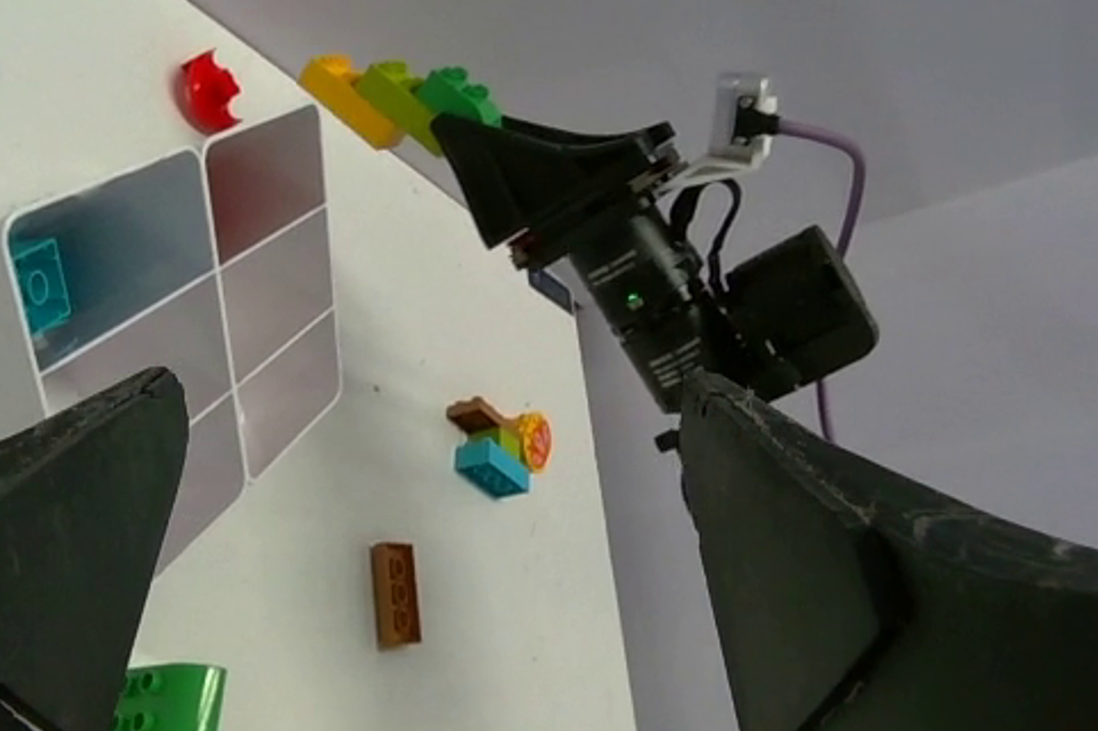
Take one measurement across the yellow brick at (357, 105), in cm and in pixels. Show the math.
Actual size ≈ 6.4 cm
Opposite edges: (312, 60), (394, 143)
Apparent size = √((394 - 312)² + (143 - 60)²) = 117 px
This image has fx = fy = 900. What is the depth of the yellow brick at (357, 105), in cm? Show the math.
Distance = focal length × actual size / apparent size = 900 × 6.4 / 117 = 49.2 cm
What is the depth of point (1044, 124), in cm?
80.2
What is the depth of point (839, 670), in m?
0.086
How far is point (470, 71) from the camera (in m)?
0.674
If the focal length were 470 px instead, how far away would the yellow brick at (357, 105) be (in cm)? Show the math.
Distance = focal length × actual size / apparent size = 470 × 6.4 / 117 = 25.7 cm
